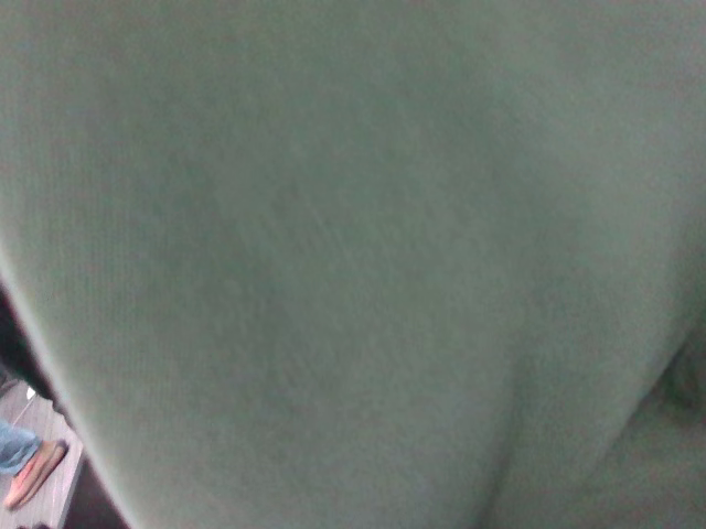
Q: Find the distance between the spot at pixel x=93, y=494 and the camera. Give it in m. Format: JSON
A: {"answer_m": 0.64}
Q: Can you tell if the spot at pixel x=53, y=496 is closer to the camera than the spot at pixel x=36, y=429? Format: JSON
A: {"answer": true}
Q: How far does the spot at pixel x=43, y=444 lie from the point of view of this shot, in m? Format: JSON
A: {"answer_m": 2.89}
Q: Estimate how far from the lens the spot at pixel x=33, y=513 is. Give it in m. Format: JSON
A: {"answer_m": 2.51}
